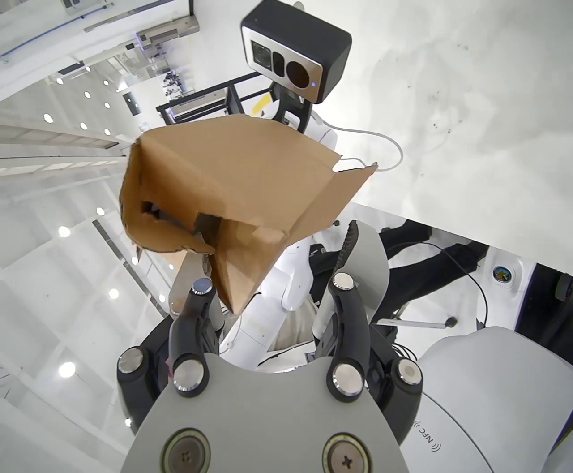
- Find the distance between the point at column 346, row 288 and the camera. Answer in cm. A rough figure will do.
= 9
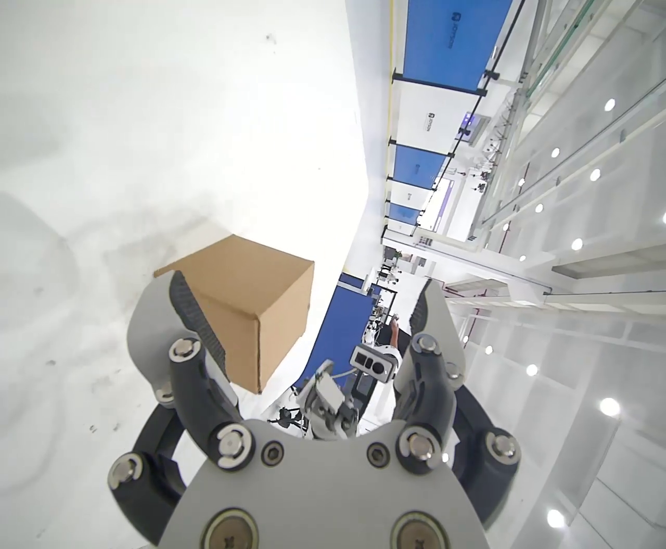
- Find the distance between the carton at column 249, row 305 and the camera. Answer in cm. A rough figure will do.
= 15
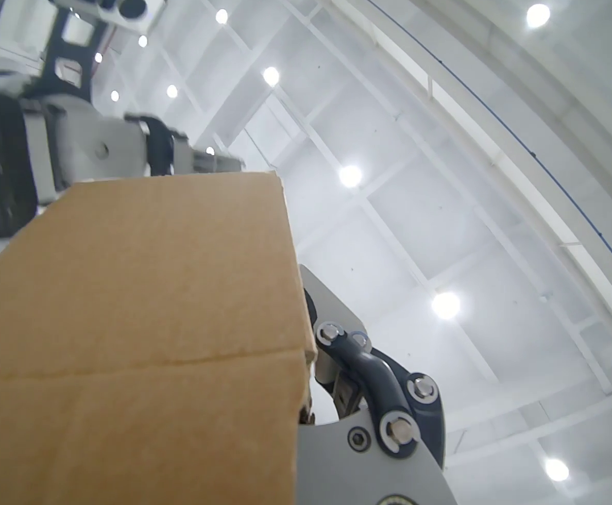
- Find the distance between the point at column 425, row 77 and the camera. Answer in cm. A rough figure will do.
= 445
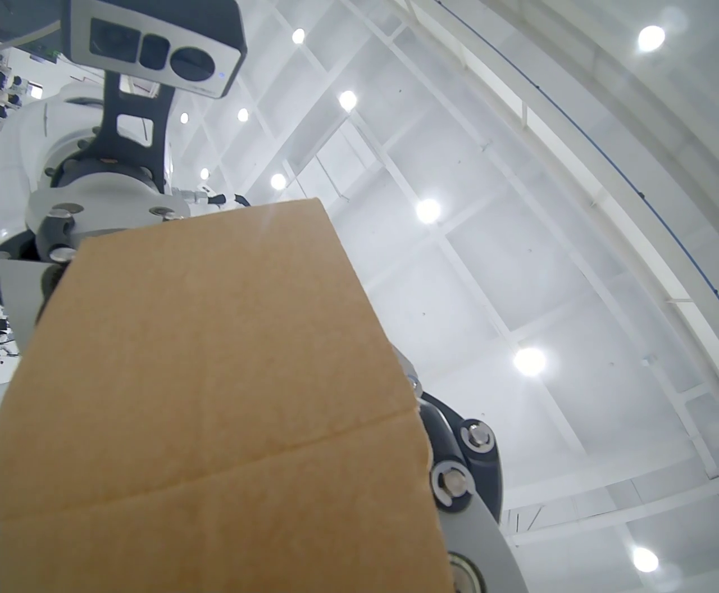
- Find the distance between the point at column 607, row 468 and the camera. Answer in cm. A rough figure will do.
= 417
